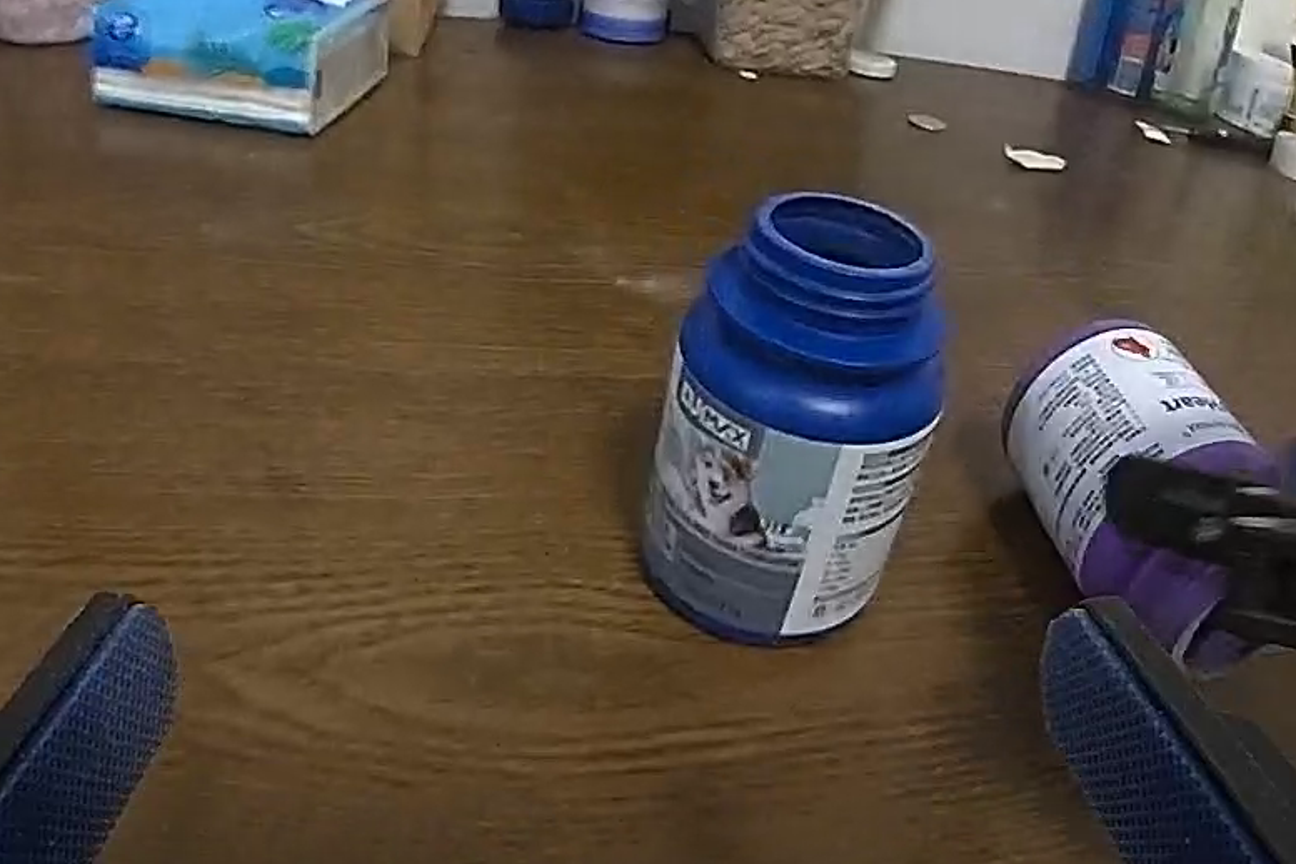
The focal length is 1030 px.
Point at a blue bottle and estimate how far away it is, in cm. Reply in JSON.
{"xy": [796, 446], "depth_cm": 20.6}
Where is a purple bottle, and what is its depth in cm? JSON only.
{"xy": [1111, 409], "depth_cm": 24.6}
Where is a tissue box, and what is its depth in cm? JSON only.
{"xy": [237, 52], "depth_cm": 45.5}
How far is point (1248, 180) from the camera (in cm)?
62.9
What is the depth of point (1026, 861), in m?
0.185
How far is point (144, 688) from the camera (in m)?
0.097
